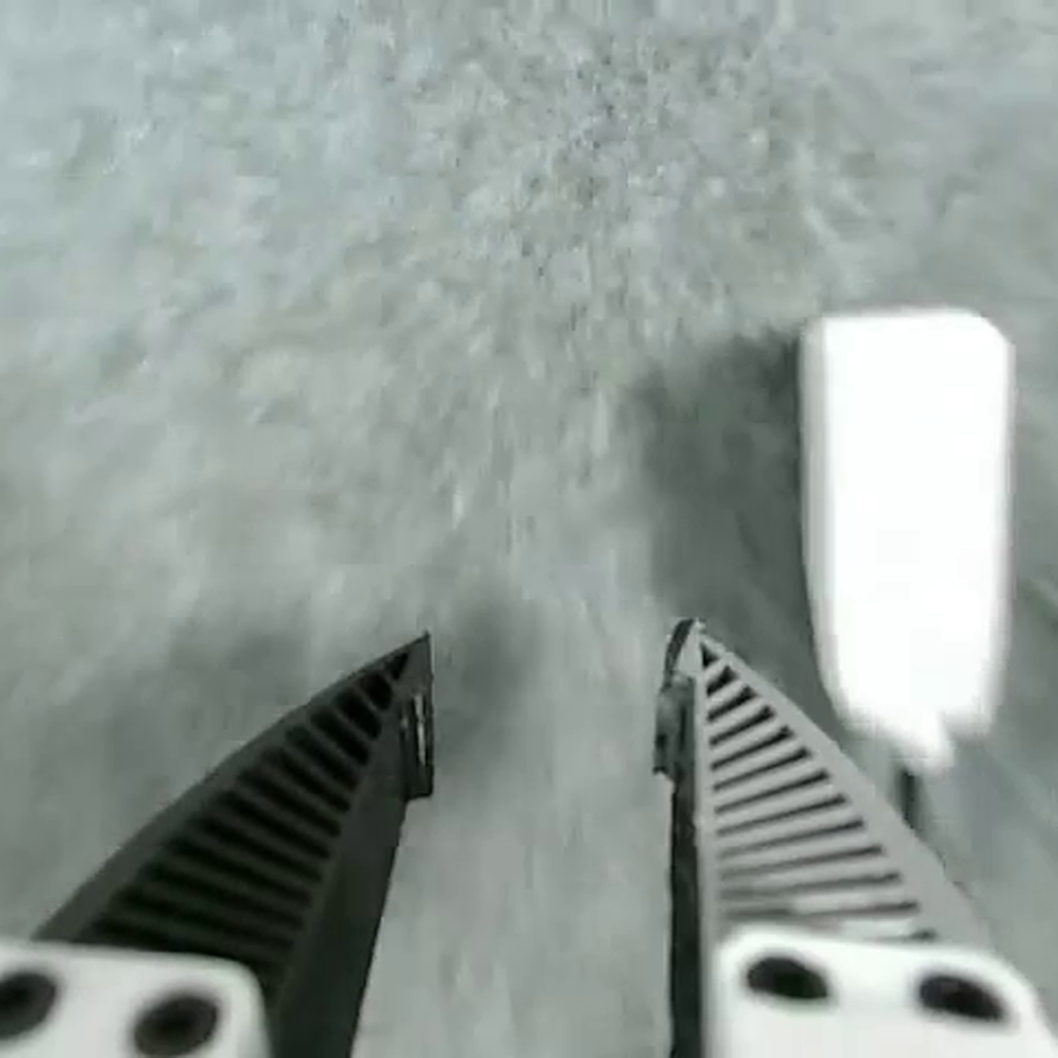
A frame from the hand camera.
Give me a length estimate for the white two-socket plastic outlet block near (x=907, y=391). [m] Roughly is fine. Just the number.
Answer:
0.07
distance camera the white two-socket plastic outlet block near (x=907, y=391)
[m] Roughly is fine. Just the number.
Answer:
0.15
